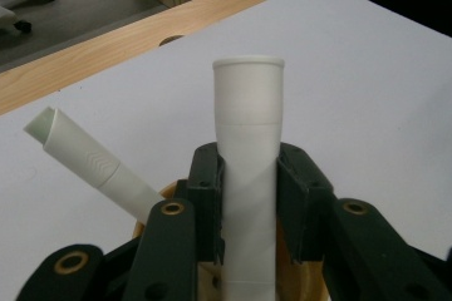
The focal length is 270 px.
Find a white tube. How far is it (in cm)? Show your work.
Position in the image: (69, 144)
Opposite edges: (82, 178), (106, 150)
Apparent span = √((106 − 82)² + (178 − 150)²) = 37 px
Actual span ≈ 1.2 cm
Depth = focal length × actual span ÷ apparent span = 270 × 1.2 ÷ 37 = 8.8 cm
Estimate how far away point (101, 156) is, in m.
0.088
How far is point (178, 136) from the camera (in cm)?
23.3
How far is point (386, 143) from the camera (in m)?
0.232
